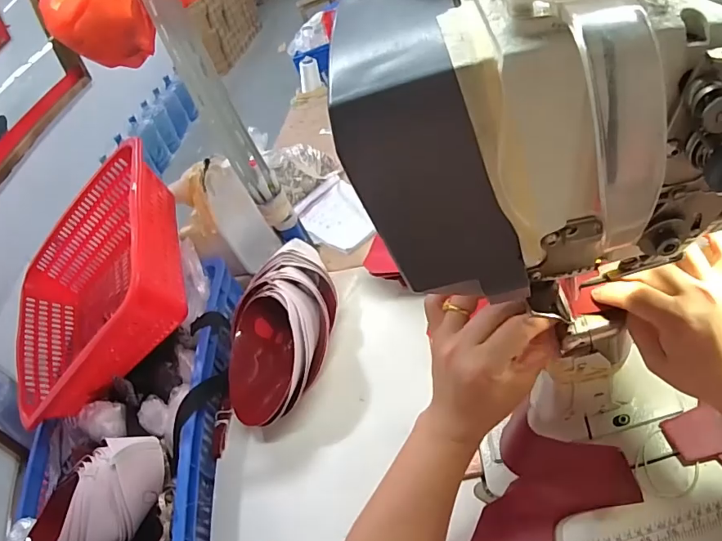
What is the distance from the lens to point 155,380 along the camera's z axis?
70.1 cm

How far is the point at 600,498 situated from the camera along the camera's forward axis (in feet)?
1.221

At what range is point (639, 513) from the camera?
36.3cm

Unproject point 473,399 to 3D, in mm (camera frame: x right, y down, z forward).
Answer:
(73, 87, 324)

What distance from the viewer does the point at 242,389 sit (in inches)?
25.30

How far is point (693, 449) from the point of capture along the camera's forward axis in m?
0.376

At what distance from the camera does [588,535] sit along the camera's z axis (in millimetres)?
374

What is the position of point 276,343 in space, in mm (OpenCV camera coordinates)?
(-121, 99, 699)

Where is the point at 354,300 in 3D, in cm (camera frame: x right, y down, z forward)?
(-0.9, 4.1, 70.4)

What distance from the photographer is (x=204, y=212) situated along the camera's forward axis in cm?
76.9

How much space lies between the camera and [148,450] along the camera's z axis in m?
0.538

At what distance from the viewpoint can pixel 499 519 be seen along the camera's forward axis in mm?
406
